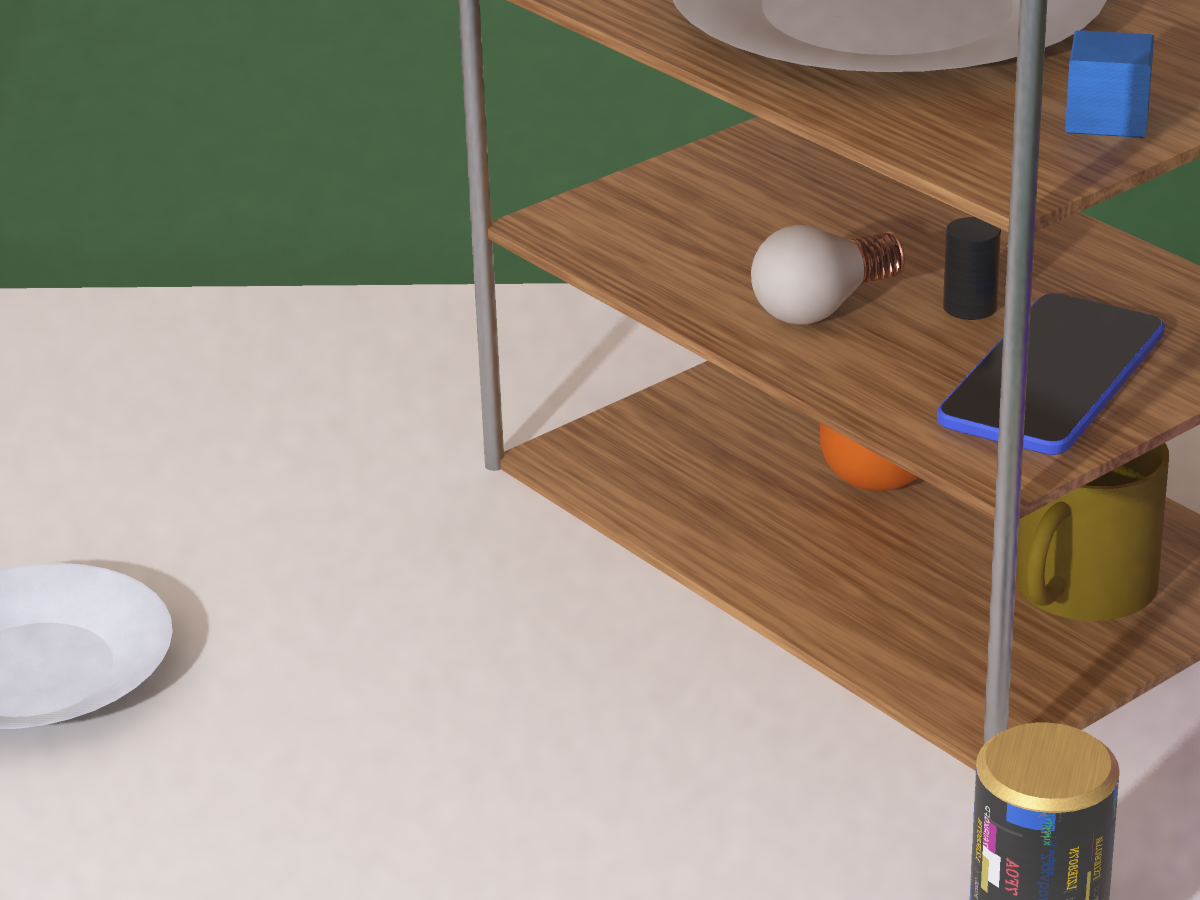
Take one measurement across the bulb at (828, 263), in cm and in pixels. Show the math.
Real size ≈ 4.5 cm
Opposite edges: (828, 232), (828, 315)
Size in the image = 315 - 232 = 83 px
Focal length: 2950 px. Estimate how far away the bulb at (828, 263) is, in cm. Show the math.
Depth = focal length · real size / size in the image = 2950 · 4.5 / 83 = 159.9 cm
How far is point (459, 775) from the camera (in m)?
1.571
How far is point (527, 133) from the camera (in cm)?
424.1
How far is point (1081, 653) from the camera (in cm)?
163.8
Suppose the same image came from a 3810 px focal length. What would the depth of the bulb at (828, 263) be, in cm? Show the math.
Depth = focal length · real size / size in the image = 3810 · 4.5 / 83 = 206.6 cm
